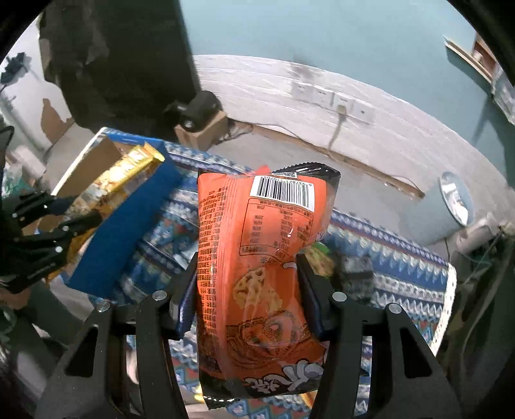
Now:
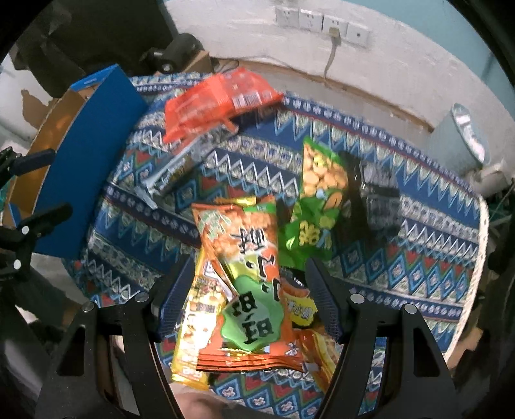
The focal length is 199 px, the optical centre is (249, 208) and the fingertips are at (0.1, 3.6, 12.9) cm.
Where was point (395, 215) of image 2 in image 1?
[366, 290]
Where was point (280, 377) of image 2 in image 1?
[277, 399]
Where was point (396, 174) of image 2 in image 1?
[373, 258]
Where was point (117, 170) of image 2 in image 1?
[154, 234]
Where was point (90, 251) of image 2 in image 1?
[126, 296]
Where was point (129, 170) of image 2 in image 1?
[169, 239]
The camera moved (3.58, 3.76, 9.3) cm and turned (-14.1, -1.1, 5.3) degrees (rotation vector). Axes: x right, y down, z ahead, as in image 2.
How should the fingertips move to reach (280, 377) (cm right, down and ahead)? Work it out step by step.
Same point in image 1: (277, 399)
Lens distortion: too large to triangulate
Depth by eye ≈ 16.5 cm
Right of the camera ≈ 3.6 cm
Down from the camera ≈ 19.3 cm
Offset = (right, down, depth) − fingertips = (3.6, 19.3, 16.5) − (0.1, 3.6, 12.9) = (3.5, 15.7, 3.6) cm
Between the fingers? no
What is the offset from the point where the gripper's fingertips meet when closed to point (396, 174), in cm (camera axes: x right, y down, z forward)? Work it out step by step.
Same point in image 1: (373, 258)
Lens distortion: too large to triangulate
Depth by eye ≈ 21.1 cm
Right of the camera ≈ 19.7 cm
Down from the camera ≈ -4.6 cm
Offset = (right, down, depth) − fingertips = (19.7, -4.6, 21.1) − (0.1, 3.6, 12.9) = (19.6, -8.2, 8.2) cm
Between the fingers? no
